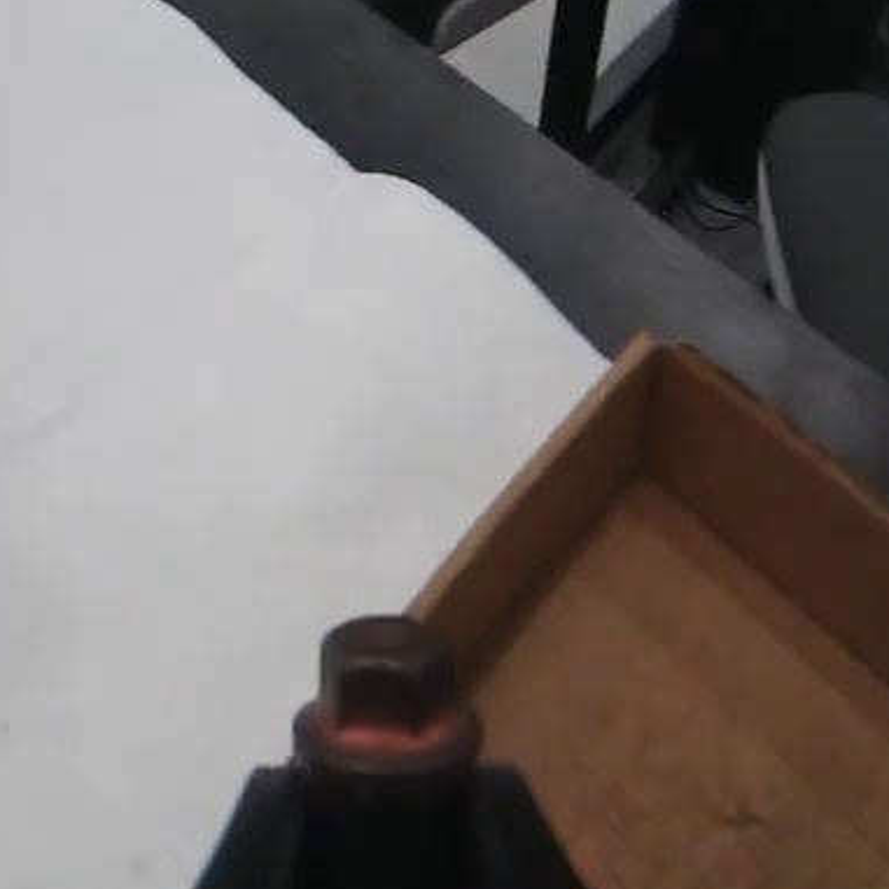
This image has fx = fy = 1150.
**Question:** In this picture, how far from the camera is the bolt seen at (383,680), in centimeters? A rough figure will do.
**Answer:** ~11 centimeters

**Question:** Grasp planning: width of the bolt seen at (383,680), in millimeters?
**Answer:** ~13 millimeters

